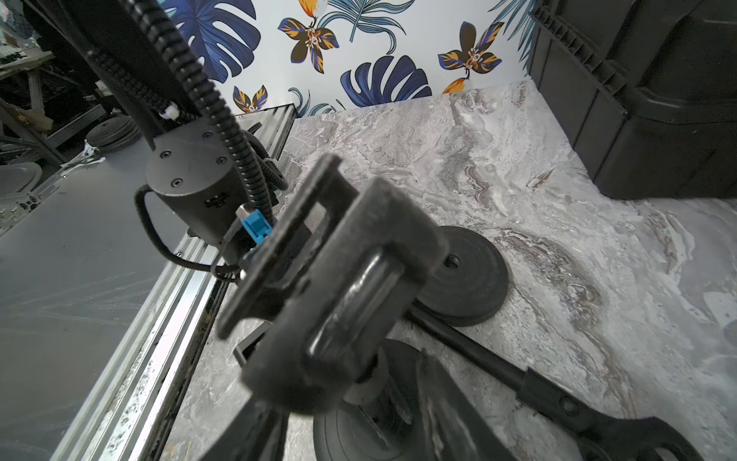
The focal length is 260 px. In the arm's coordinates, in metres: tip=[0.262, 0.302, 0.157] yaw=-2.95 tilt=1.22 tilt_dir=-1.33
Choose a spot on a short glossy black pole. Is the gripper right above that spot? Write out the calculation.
Short glossy black pole: at (476, 351)
Spot straight below the gripper: (382, 433)
Gap right in the image ≈ 0.084 m
Gap up in the image ≈ 0.049 m
Image right, in the arm's axes = (cos(yaw), sin(yaw)) = (cos(-2.95), sin(-2.95)) = (-0.982, -0.190)
Image up, in the arm's axes = (-sin(yaw), cos(yaw)) = (0.190, -0.982)
Move = gap right · image right + gap up · image up = 0.084 · (-0.982, -0.190) + 0.049 · (0.190, -0.982) = (-0.073, -0.064) m
Goal = tip + move = (0.262, 0.302) + (-0.073, -0.064) = (0.189, 0.238) m
Length of the move = √((-0.073)² + (-0.064)²) = 0.097 m
Lined up (within 0.02 m)? 0.097 ≥ 0.02, so no
